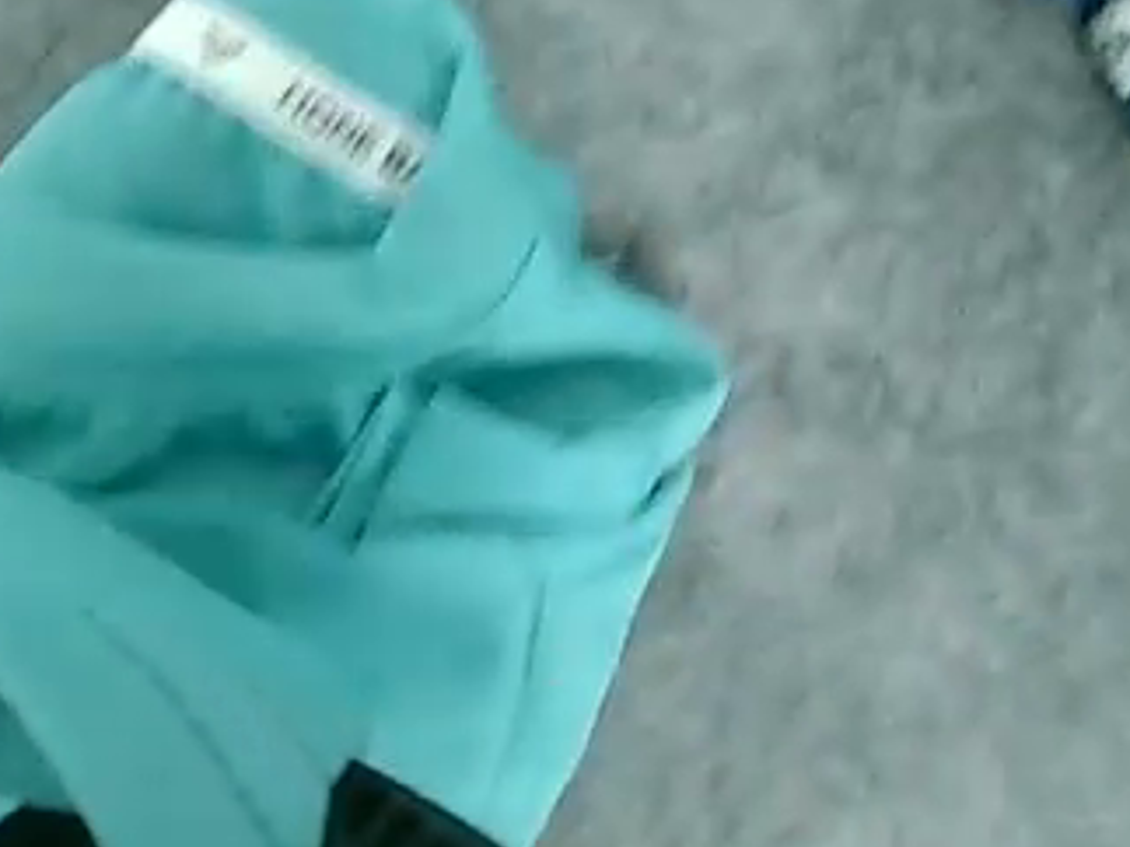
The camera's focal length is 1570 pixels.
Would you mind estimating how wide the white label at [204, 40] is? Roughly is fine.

1 cm

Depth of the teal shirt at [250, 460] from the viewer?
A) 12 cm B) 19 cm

B)

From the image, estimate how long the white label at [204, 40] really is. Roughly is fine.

4 cm

